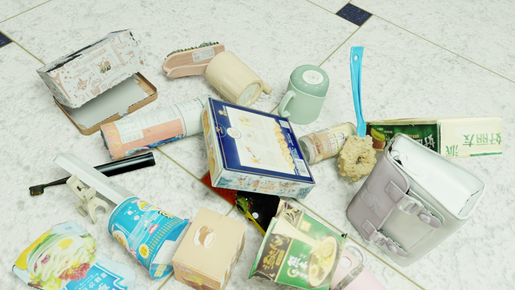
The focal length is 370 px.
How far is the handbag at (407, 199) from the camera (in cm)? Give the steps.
Edges: (445, 157), (384, 252)
Physical size across the line of sight ≈ 18.0 cm
Size in pixels = √((445 − 384)² + (252 − 157)²) = 113 px
Depth = focal length × physical size ÷ size in pixels = 370 × 18.0 ÷ 113 = 58.9 cm
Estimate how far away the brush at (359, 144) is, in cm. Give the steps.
Edges: (356, 46), (356, 182)
Physical size across the line of sight ≈ 25.6 cm
Size in pixels = 182 − 46 = 136 px
Depth = focal length × physical size ÷ size in pixels = 370 × 25.6 ÷ 136 = 69.6 cm
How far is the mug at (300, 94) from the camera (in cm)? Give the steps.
Edges: (316, 65), (293, 122)
Physical size across the line of sight ≈ 12.8 cm
Size in pixels = √((316 − 293)² + (122 − 65)²) = 61 px
Depth = focal length × physical size ÷ size in pixels = 370 × 12.8 ÷ 61 = 77.6 cm
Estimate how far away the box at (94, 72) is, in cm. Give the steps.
Edges: (55, 103), (144, 56)
Physical size across the line of sight ≈ 20.4 cm
Size in pixels = √((144 − 55)² + (103 − 56)²) = 101 px
Depth = focal length × physical size ÷ size in pixels = 370 × 20.4 ÷ 101 = 74.7 cm
